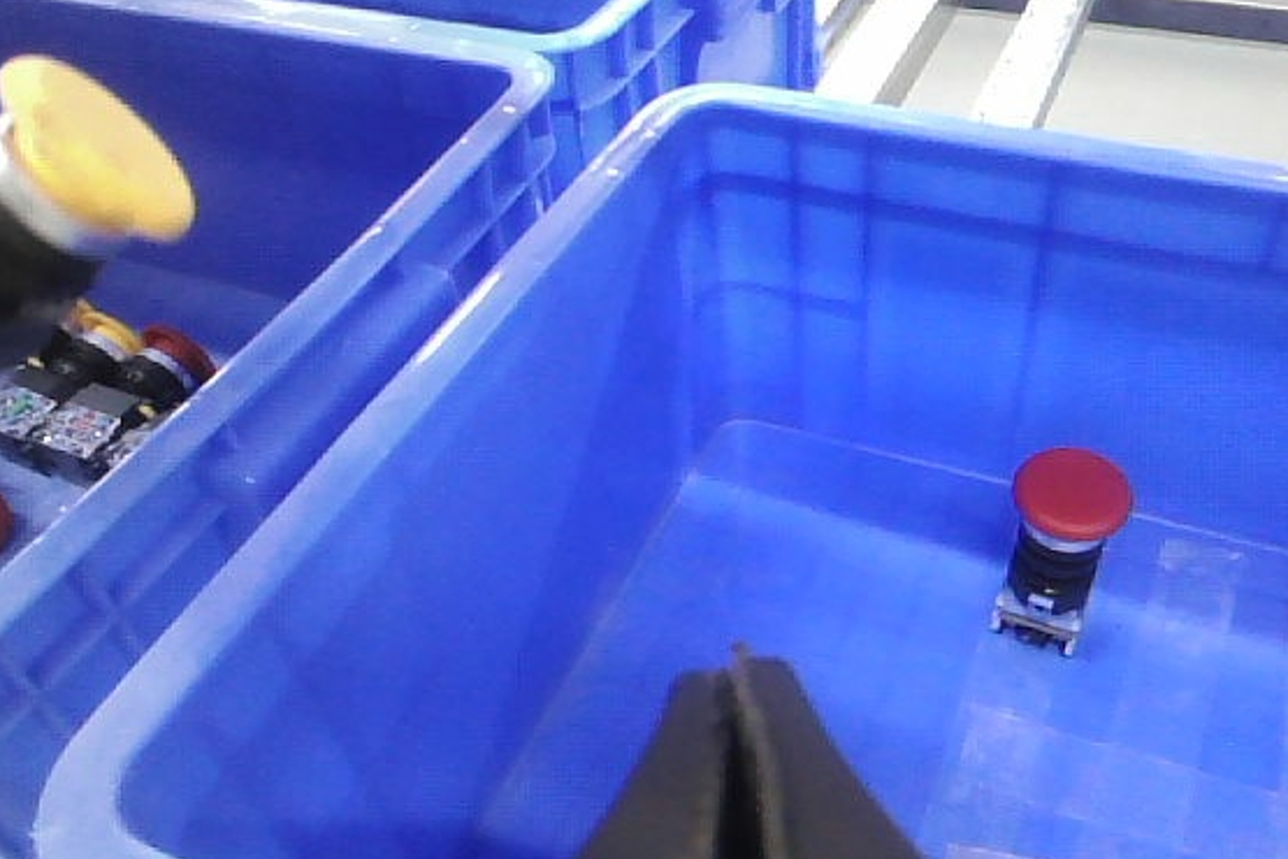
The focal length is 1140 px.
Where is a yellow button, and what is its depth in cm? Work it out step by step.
Pixel: (82, 142)
Endpoints: (48, 195), (130, 112)
Size in pixels = sqrt((130 - 48)**2 + (195 - 112)**2) = 117 px
Actual size ~ 2.3 cm
Depth = focal length * actual size / size in pixels = 1140 * 2.3 / 117 = 22.4 cm
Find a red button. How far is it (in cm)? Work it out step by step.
Pixel: (1073, 495)
Endpoints: (1015, 494), (1131, 494)
Size in pixels = 1131 - 1015 = 116 px
Actual size ~ 3.7 cm
Depth = focal length * actual size / size in pixels = 1140 * 3.7 / 116 = 36.4 cm
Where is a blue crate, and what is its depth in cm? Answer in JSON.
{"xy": [736, 407], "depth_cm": 51.6}
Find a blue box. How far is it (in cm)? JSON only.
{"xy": [644, 3], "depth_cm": 48.8}
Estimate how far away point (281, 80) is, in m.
0.493
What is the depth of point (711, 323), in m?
0.477
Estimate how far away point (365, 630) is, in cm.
30.3
